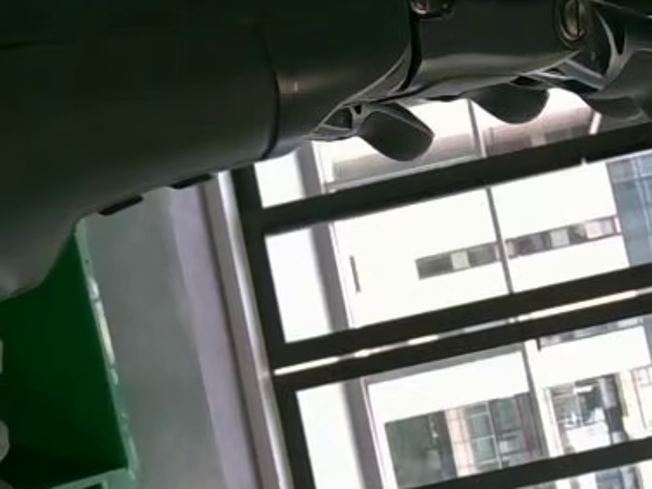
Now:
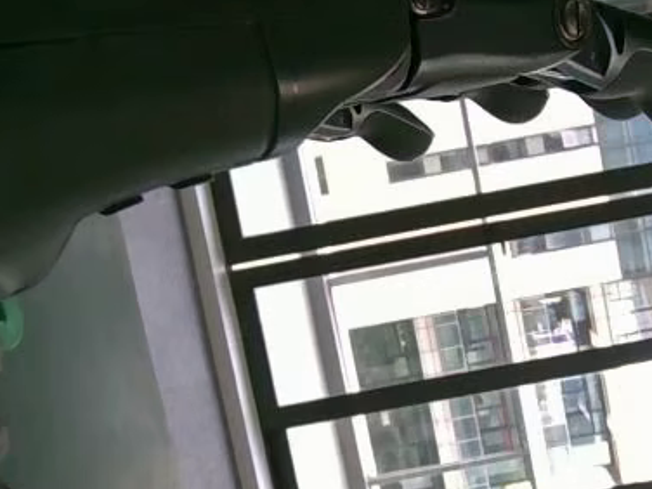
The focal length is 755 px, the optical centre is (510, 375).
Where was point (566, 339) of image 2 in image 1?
[598, 425]
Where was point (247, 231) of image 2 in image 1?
[289, 336]
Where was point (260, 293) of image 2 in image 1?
[302, 396]
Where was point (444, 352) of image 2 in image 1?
[477, 443]
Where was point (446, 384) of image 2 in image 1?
[482, 480]
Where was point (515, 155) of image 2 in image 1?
[541, 247]
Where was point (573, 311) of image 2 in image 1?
[604, 398]
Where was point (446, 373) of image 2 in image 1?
[480, 467]
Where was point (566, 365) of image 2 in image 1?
[601, 458]
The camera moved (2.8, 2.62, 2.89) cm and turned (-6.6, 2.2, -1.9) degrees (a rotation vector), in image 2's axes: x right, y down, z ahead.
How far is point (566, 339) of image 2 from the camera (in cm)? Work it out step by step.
Same point in image 1: (598, 425)
Lens distortion: small
Without the rotation = (598, 425) rotated by (6.6, -2.2, 1.9) degrees = (568, 340)
Shift in x = 568 − 566 = 2 px, too small to triangulate
Estimated depth ≈ 289.3 cm
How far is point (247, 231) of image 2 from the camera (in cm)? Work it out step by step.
Same point in image 1: (289, 336)
Lens distortion: small
Without the rotation = (289, 336) rotated by (6.6, -2.2, 1.9) degrees = (257, 239)
Shift in x = 257 − 247 = 10 px
Pixels from centre = 257 − 510 = -253 px
Depth = (focal length × move right − pixels from centre × move ahead) ÷ shift = (755 × 2.8 − (-253) × 2.89) ÷ 10 = (2114 − (-731.17)) ÷ 10 = 2845.17 ÷ 10 = 284.5 cm
